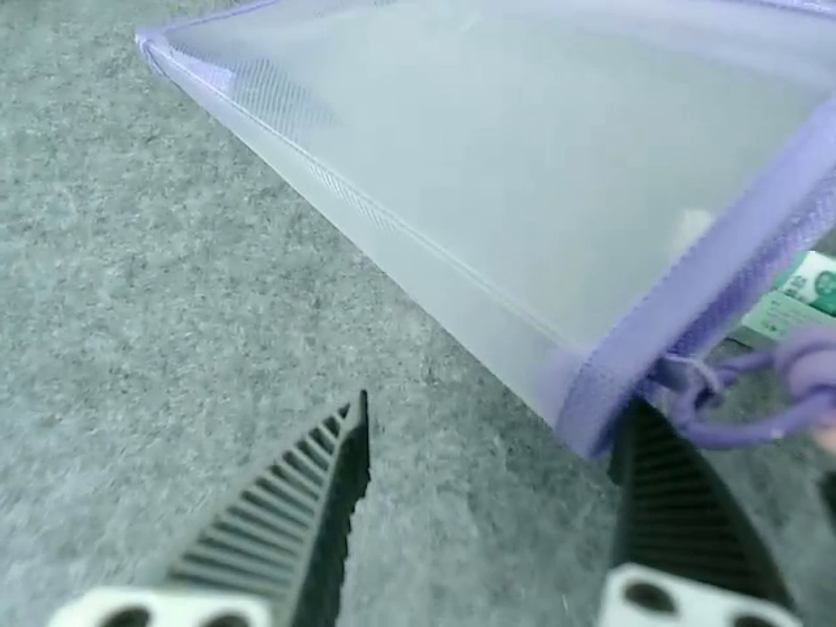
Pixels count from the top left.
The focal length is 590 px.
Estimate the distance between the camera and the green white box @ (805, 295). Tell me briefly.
Roughly 0.19 meters from the viewpoint.
